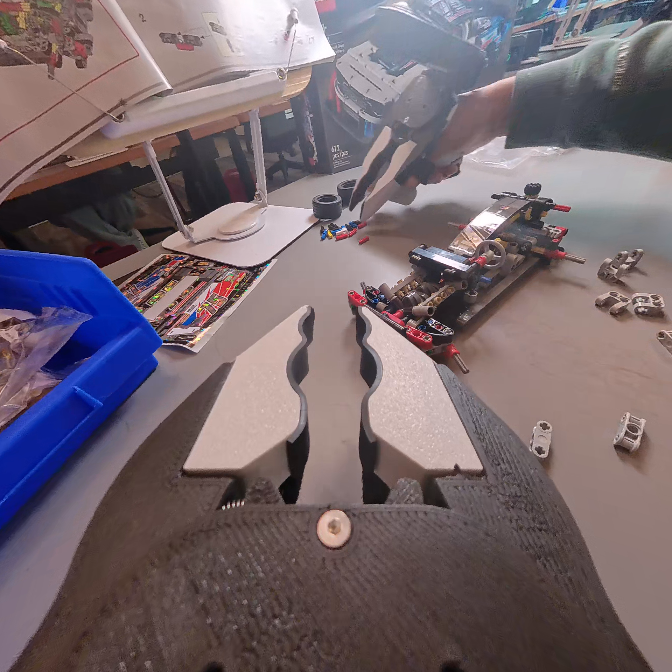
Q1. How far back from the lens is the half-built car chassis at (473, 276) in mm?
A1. 212

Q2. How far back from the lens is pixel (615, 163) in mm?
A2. 398

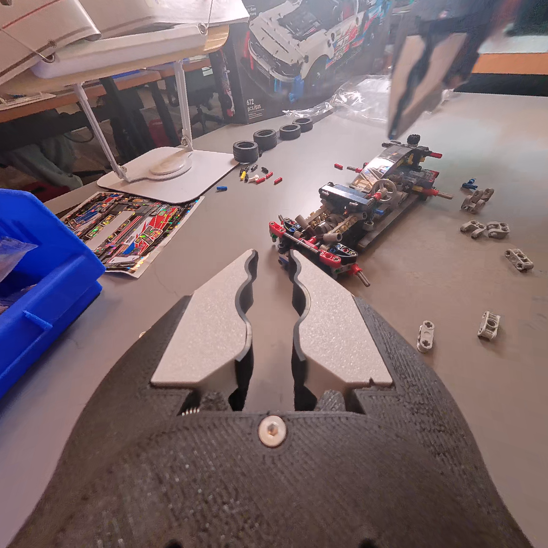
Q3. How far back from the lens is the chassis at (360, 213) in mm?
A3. 214

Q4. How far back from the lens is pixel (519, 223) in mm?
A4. 241

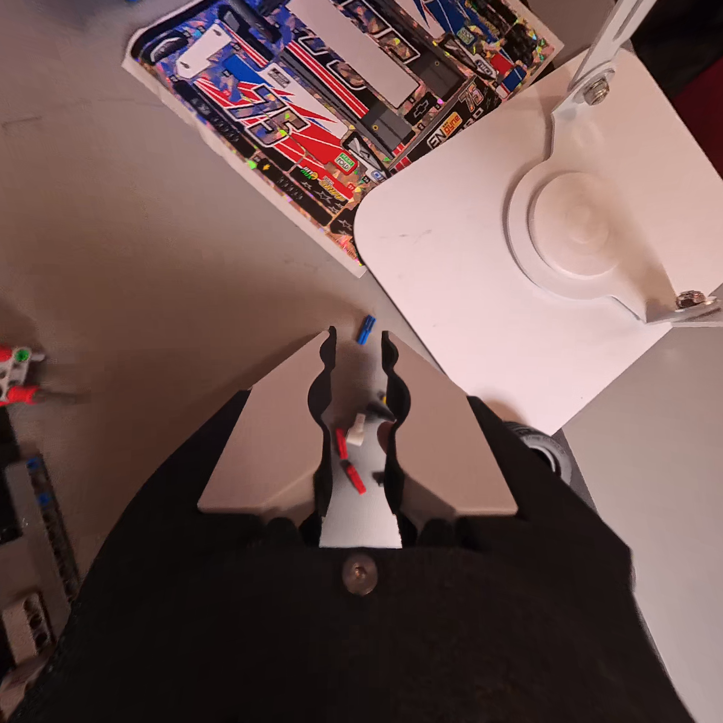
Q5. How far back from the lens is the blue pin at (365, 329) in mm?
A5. 160

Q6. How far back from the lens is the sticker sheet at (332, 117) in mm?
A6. 169

